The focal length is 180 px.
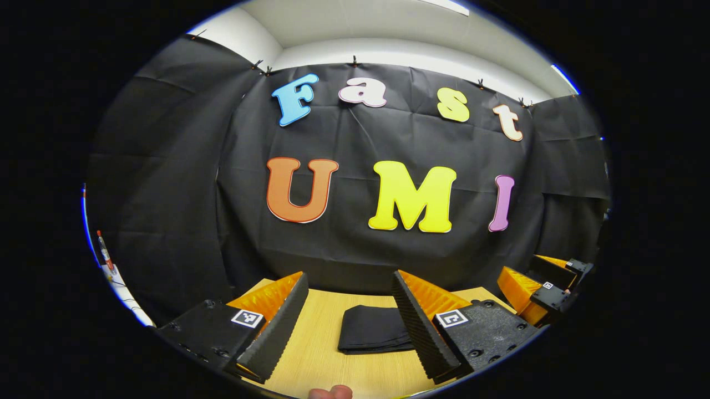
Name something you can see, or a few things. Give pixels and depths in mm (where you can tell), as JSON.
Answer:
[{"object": "dark folded jeans", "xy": [371, 334], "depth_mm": 395}, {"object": "light wooden table", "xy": [322, 354]}]

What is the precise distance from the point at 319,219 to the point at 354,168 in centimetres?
26.4

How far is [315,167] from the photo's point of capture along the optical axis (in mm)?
696

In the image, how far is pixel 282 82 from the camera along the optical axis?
733mm

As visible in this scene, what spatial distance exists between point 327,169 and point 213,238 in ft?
2.323

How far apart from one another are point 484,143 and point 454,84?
0.438 m

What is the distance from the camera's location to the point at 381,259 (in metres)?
0.650

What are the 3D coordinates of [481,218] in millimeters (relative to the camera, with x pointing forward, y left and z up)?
(634, -560, -79)

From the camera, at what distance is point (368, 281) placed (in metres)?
0.661

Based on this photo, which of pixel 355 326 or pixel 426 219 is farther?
pixel 426 219

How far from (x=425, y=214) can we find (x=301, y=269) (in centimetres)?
56.5

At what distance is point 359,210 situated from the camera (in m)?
0.664

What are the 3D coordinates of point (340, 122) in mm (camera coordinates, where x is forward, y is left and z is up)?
(696, 57, 398)

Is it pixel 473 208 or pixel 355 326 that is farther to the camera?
pixel 473 208

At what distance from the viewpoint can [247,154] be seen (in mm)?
703

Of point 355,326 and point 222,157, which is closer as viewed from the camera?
point 355,326

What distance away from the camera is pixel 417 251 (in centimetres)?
63.5

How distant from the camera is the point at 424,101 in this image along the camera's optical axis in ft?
2.209
